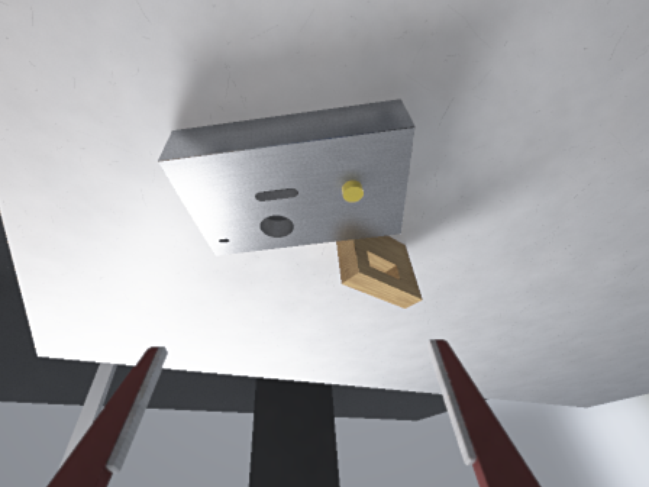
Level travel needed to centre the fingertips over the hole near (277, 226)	9.1 centimeters
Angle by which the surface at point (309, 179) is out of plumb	90°
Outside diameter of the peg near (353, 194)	1.7 centimeters
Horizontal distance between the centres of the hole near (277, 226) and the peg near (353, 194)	7.8 centimeters
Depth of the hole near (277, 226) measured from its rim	2.1 centimeters
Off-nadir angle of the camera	52°
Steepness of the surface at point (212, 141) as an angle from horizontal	90°
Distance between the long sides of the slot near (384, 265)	1.9 centimeters
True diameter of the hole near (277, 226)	3.1 centimeters
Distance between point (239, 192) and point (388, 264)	17.7 centimeters
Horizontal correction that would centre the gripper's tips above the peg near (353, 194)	6.3 centimeters
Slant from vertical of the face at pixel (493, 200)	90°
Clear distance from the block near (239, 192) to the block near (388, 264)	0.6 centimeters
